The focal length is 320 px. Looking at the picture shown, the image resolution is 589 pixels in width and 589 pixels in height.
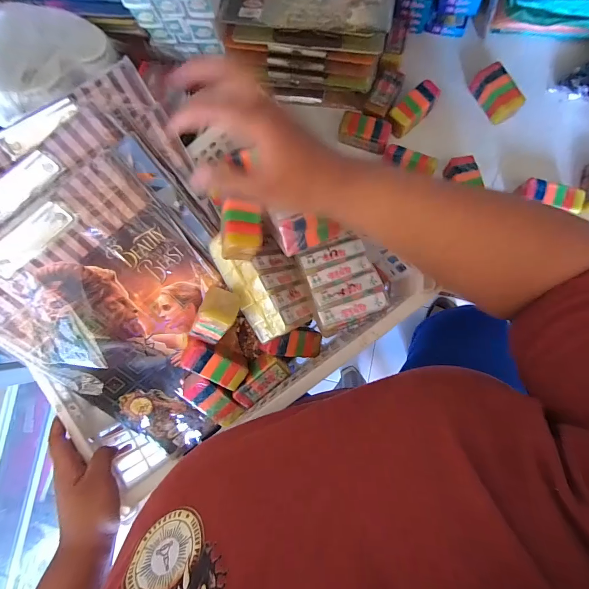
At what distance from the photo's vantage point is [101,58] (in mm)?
474

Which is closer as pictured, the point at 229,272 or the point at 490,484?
the point at 490,484

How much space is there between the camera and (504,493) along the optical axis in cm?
15.3

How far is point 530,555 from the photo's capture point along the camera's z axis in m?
0.13

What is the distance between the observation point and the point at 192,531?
0.20 m

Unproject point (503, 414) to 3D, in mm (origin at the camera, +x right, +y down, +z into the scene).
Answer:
(123, 71, 188)

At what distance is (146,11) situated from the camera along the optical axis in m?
0.46

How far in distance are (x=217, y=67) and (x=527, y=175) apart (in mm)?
497

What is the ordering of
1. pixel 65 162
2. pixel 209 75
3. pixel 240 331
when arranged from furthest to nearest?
1. pixel 240 331
2. pixel 65 162
3. pixel 209 75

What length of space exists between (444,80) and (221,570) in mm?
684

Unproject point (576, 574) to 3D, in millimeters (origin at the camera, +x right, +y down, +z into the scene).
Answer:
(107, 107, 122)

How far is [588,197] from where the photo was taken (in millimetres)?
468

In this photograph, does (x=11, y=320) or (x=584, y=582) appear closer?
(x=584, y=582)

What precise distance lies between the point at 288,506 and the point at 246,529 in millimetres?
28

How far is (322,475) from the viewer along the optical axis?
0.20m

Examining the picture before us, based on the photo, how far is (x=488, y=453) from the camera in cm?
17.2

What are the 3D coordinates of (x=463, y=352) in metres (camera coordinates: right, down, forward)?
(0.281, 0.097, 0.532)

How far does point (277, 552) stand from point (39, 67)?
0.67m

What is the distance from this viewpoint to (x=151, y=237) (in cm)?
35.8

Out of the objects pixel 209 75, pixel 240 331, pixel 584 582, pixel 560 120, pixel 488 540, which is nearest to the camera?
pixel 584 582

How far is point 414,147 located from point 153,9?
43.9 cm

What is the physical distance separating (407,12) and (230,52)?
0.956 feet

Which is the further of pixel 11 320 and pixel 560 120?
pixel 560 120
